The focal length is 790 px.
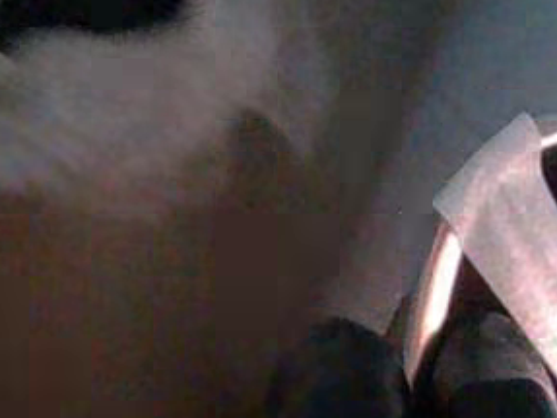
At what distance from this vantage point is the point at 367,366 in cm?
7.7

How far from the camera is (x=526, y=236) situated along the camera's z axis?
11.2 centimetres

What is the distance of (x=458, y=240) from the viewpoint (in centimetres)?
10.0

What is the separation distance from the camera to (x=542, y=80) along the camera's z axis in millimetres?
505

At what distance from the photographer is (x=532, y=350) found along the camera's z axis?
0.099 m

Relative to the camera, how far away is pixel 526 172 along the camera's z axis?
0.120 meters

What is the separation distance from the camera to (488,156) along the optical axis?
0.115m

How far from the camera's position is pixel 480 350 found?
0.088 m
